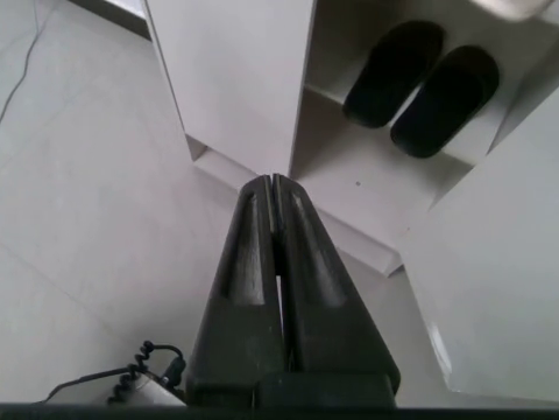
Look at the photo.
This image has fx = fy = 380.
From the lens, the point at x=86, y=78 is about 116.1 cm away.
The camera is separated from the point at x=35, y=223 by 98.2 cm.
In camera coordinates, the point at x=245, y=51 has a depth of 52.4 cm.
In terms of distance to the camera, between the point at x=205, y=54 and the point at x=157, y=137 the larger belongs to the point at x=157, y=137.
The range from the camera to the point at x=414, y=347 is 89.6 cm.
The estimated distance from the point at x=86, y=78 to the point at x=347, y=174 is 88.7 cm.
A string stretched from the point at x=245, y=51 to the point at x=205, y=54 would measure 7.7 cm.
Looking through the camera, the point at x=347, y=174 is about 87.8 cm away.
